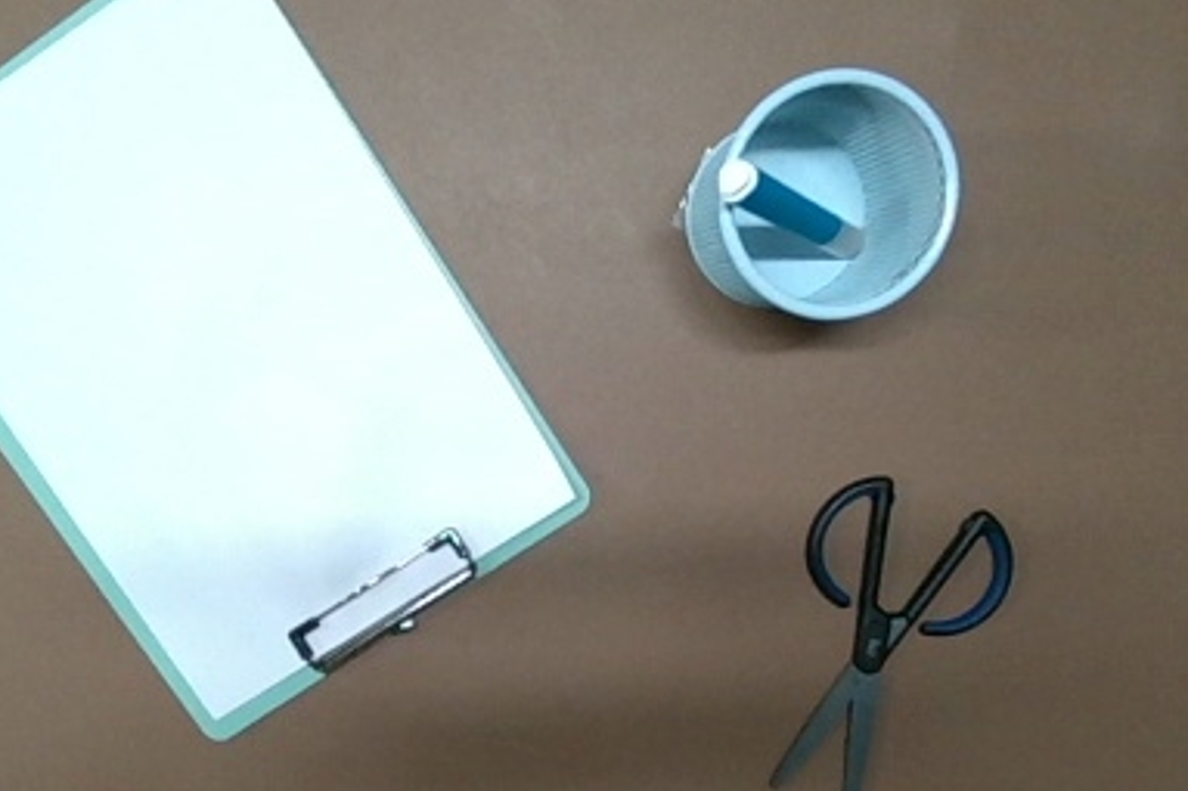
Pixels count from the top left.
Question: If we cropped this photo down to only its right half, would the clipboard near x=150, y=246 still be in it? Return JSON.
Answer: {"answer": "no"}

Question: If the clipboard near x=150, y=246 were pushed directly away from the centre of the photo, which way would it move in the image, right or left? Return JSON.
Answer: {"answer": "left"}

